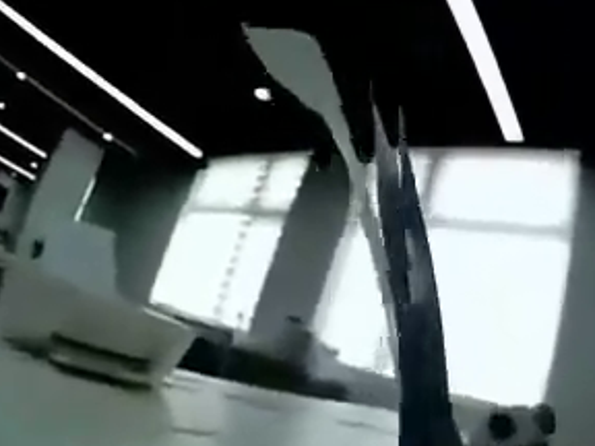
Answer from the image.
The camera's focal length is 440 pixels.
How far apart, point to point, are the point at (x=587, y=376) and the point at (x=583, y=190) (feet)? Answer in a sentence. The point at (x=587, y=376) and the point at (x=583, y=190) are 4.1 feet apart.
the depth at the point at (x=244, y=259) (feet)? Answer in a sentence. In this image, the depth of the point at (x=244, y=259) is roughly 13.2 feet.
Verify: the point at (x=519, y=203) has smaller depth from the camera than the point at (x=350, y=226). Yes.
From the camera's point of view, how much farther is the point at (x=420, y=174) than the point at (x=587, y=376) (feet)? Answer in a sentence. In this image, the point at (x=420, y=174) is behind the point at (x=587, y=376) by roughly 4.4 feet.
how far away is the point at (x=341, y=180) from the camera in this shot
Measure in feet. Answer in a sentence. The estimated depth of the point at (x=341, y=180) from the camera is 12.2 feet.
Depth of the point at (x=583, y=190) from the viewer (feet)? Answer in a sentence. The depth of the point at (x=583, y=190) is 8.0 feet.
